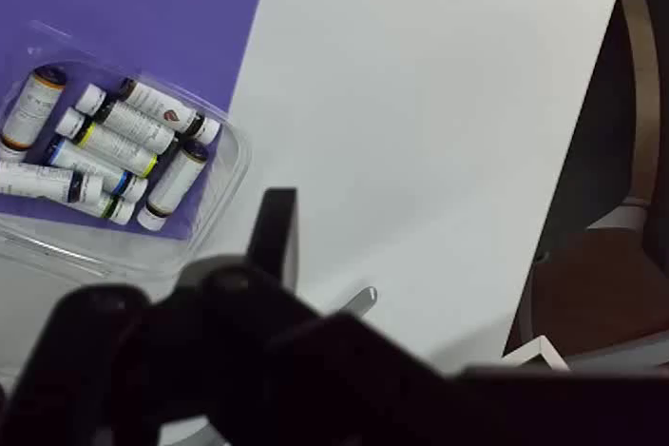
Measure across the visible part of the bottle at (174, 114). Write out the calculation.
Real size ~ 8.0 cm
Opposite edges: (122, 84), (214, 137)
Size in pixels = sqrt((214 - 122)**2 + (137 - 84)**2) = 106 px
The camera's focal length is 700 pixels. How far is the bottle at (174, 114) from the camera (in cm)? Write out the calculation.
Distance from the camera = focal length * real size / size in pixels = 700 * 8.0 / 106 = 52.8 cm
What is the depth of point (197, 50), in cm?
54.1
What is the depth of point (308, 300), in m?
0.676
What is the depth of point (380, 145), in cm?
62.3
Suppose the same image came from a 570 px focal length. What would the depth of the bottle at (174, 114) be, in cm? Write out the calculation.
Distance from the camera = focal length * real size / size in pixels = 570 * 8.0 / 106 = 43.0 cm
